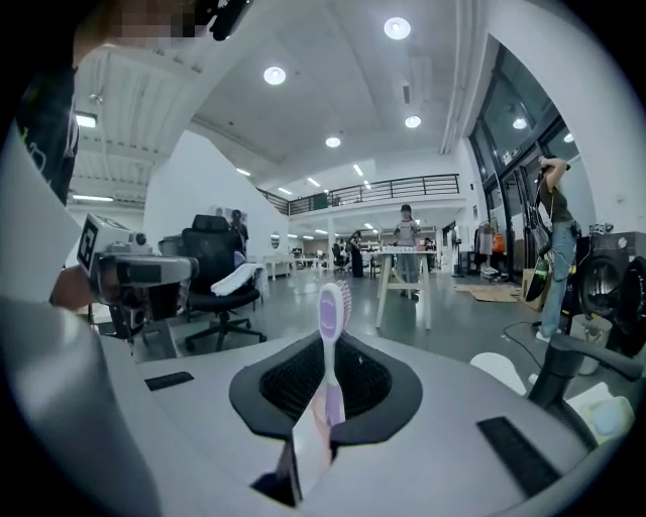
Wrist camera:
Depth check: which is nearer the camera, the point at x=336, y=267 or the point at x=357, y=320? Format: JSON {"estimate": "point at x=357, y=320"}
Check whether the distance from the camera to the point at x=455, y=237 exceeds 2.6m. Format: JSON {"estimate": true}
Between the point at x=242, y=344 and the point at x=347, y=128, which is nearer the lens? Format: JSON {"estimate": "point at x=242, y=344"}
Q: distance between the point at x=242, y=283 and the point at x=347, y=128 in m? Format: JSON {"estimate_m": 6.53}
Tell me how far into the scene the point at x=423, y=154 sits, measured from the camera. Measure in m. Format: JSON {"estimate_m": 4.84}
Under 2.1m from the camera, the point at x=242, y=283? Format: JSON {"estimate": true}
